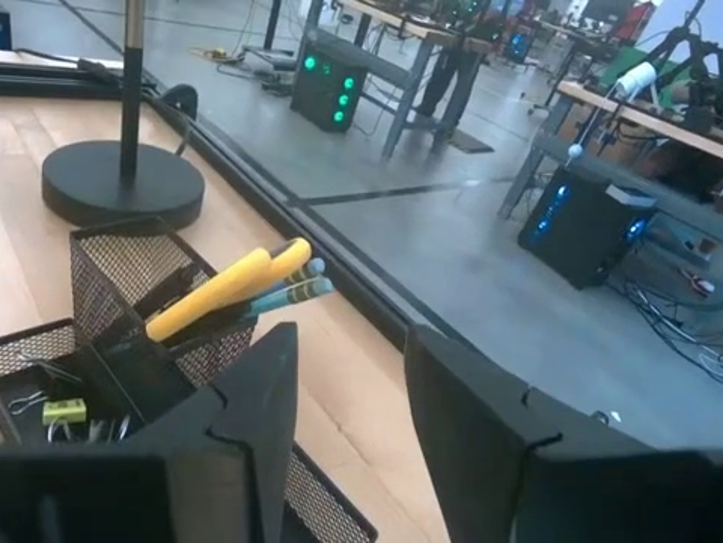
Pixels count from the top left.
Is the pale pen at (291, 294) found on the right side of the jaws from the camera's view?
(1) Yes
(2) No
2
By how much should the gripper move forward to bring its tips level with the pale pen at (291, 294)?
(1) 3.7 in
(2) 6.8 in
1
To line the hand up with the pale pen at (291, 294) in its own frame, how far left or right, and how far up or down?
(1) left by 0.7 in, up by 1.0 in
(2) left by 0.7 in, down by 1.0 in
2
